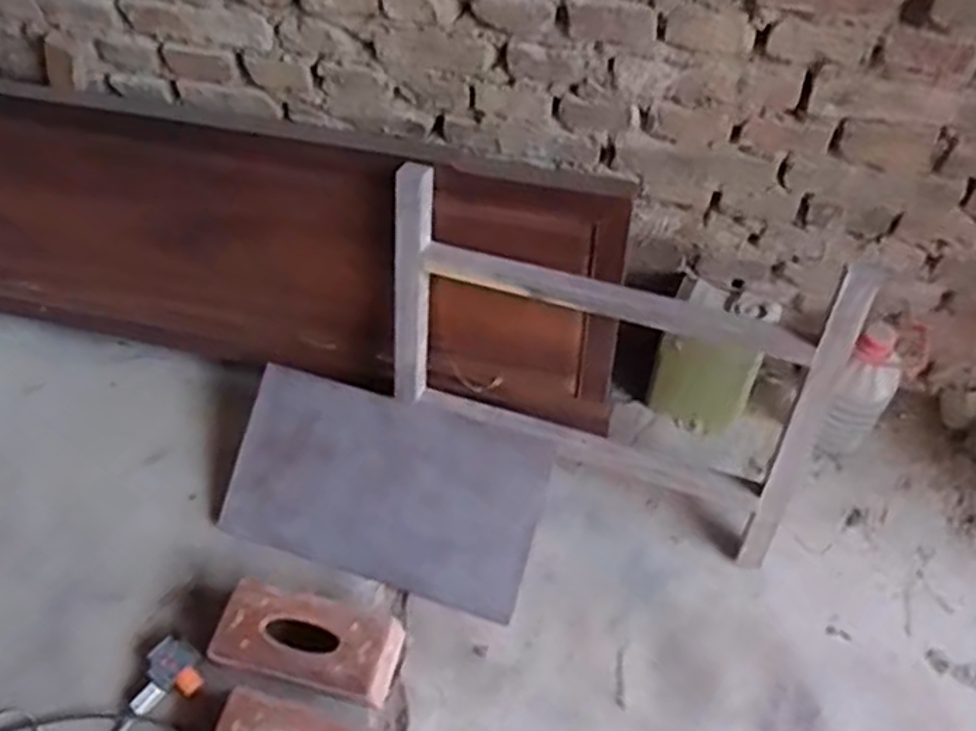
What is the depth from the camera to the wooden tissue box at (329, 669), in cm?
128.6
